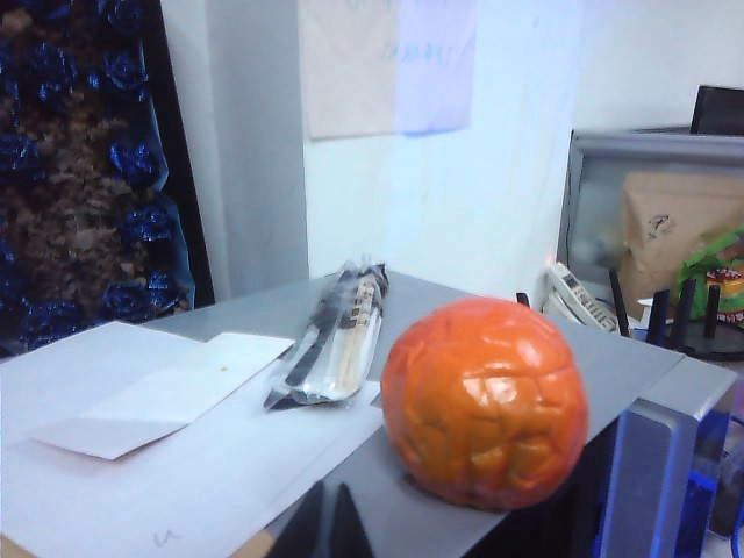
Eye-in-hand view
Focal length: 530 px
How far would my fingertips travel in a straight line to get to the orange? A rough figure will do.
approximately 8 cm

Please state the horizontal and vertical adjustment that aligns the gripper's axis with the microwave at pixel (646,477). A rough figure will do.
right by 15 cm, down by 15 cm

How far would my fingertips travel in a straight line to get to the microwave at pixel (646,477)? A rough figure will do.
approximately 24 cm

